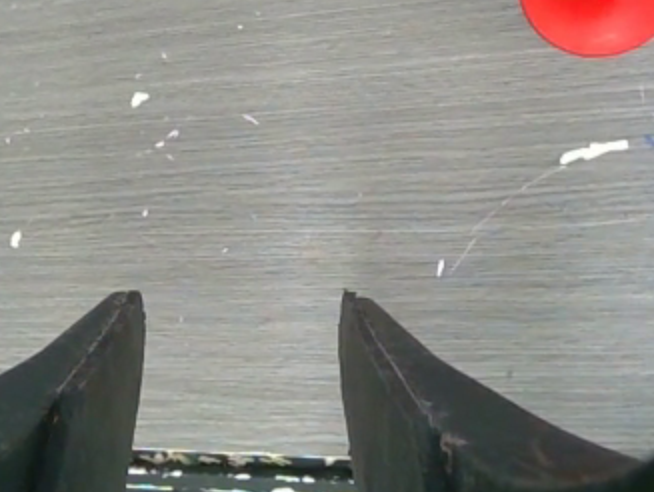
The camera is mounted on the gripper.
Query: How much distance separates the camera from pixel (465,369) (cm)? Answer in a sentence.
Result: Pixel (465,369) lies at roughly 39.5 centimeters from the camera.
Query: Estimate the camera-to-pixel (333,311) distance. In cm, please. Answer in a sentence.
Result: Looking through the camera, pixel (333,311) is about 40.5 centimeters away.
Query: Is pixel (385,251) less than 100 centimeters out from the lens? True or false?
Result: True
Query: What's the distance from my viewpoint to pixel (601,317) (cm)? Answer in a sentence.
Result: The distance between the lens and pixel (601,317) is 38.6 centimeters.
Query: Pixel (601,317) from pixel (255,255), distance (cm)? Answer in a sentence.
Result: Going straight from pixel (601,317) to pixel (255,255) covers 17.1 centimeters.
